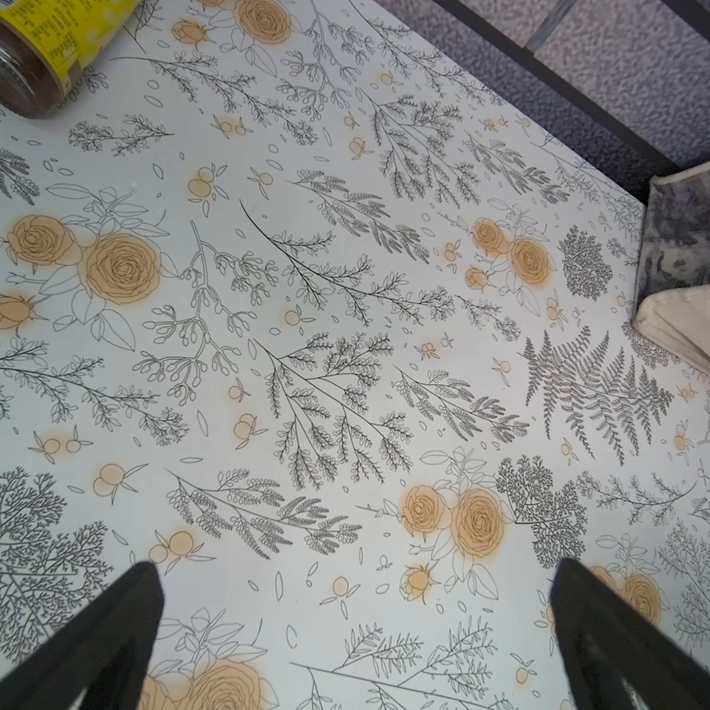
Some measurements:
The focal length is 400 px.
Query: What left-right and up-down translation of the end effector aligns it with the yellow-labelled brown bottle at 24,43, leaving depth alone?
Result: 15.4 centimetres left, then 12.4 centimetres up.
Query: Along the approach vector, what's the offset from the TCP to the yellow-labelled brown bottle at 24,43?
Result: 16.9 centimetres.
